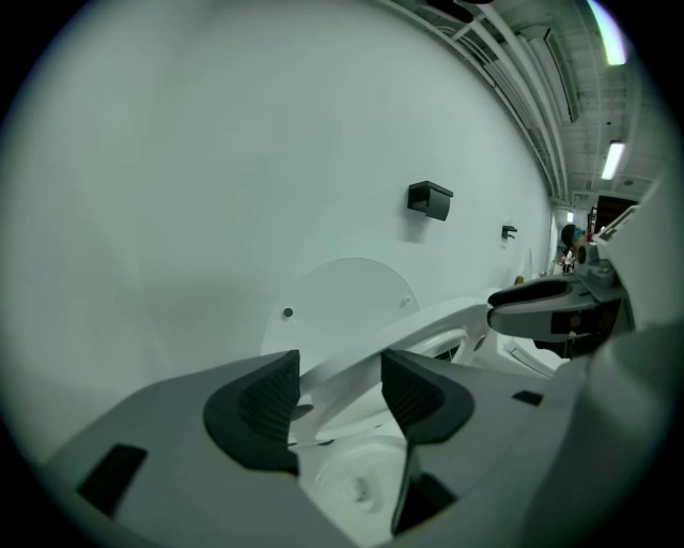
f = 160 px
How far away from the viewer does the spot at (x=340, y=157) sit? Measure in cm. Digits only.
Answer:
47.6
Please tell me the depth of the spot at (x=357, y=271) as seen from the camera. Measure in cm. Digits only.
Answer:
29.8
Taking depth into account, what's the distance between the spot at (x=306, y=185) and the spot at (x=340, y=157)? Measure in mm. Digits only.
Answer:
155
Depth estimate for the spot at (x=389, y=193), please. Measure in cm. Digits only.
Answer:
56.8
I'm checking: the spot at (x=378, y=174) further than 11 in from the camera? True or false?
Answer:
true
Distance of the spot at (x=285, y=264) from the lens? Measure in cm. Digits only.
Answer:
51.4
